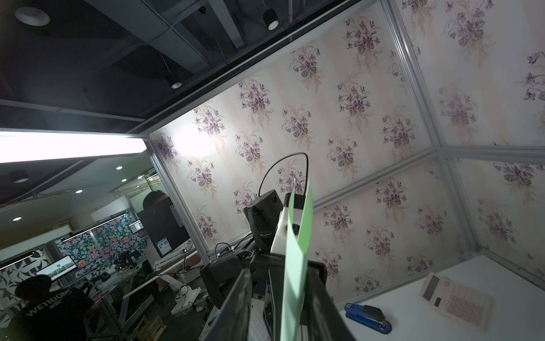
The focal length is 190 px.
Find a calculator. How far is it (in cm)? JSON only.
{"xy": [458, 302], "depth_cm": 57.3}
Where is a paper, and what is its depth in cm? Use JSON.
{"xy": [288, 328], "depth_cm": 8.4}
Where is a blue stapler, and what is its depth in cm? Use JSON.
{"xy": [368, 315], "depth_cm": 64.4}
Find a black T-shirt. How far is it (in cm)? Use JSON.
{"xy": [50, 318], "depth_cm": 184.4}
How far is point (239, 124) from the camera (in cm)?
78.6
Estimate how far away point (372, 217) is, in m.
0.796
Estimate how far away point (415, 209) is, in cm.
77.6
